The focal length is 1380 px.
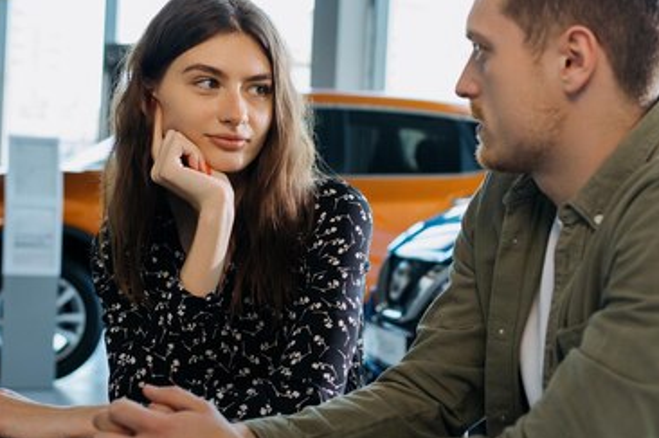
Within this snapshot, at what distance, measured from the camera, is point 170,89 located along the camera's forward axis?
8.36 feet

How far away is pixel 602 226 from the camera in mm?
1523

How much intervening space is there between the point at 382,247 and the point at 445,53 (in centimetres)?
333

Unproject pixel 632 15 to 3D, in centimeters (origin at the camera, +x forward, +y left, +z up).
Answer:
(159, -35, 24)

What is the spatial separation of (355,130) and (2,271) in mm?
1882

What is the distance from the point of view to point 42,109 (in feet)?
47.5

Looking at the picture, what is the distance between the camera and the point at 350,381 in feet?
8.10

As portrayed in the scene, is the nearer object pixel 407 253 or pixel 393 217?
pixel 407 253

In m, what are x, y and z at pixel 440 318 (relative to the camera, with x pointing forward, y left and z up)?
(1.85, -0.15, -0.13)

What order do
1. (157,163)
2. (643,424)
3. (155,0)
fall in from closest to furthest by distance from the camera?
(643,424) < (157,163) < (155,0)

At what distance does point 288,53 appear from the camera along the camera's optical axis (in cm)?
262

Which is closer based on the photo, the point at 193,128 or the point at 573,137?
the point at 573,137

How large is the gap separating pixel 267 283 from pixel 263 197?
166 mm

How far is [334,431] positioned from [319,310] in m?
0.64

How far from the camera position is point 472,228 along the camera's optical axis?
1.88 meters

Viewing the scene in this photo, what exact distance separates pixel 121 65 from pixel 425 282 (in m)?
2.41

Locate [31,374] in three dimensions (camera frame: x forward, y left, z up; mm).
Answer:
(6674, 1433, -745)

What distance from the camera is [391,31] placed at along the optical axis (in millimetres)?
10309

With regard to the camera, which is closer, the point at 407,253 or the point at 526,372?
the point at 526,372

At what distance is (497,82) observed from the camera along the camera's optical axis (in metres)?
1.65

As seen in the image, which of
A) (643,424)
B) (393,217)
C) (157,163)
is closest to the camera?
(643,424)

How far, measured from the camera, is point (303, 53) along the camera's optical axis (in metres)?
10.8

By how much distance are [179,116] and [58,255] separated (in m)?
4.26
